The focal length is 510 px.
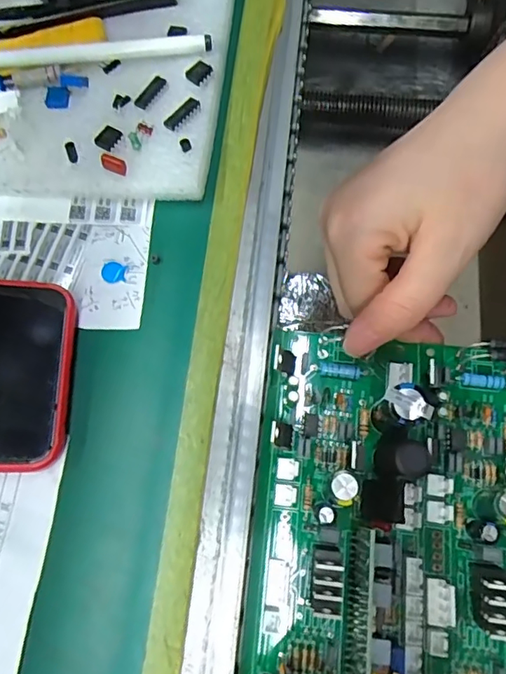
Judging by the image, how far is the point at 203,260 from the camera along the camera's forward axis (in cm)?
22.4

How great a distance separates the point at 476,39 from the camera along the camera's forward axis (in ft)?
1.209

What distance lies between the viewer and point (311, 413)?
21.5 cm

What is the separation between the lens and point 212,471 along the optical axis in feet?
0.651

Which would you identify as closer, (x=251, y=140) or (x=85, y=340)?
(x=85, y=340)

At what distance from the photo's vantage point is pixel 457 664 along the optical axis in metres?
0.185

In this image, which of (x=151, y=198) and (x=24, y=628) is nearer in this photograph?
(x=24, y=628)

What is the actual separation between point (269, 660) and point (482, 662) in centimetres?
7.8

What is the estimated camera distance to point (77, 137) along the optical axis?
237mm

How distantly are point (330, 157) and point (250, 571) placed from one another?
0.979 feet

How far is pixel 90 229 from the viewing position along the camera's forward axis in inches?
9.25

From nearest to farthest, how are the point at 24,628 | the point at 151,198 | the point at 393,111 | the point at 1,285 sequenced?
the point at 24,628, the point at 1,285, the point at 151,198, the point at 393,111

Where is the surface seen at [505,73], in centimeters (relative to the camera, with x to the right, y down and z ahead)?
(10.2, -10.6, 20.4)

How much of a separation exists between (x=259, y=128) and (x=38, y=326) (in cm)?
14.0

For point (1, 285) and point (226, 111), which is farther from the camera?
point (226, 111)

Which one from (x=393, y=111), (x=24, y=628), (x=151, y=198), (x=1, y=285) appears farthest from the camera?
(x=393, y=111)

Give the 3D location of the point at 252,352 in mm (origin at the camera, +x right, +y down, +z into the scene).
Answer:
(0, 7, 217)

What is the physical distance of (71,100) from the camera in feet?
0.809

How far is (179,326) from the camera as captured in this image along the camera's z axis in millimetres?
216

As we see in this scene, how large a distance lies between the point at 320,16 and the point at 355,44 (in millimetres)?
45

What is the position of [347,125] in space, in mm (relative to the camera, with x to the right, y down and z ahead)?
(72, -161, 385)

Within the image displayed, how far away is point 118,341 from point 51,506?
7.1 cm
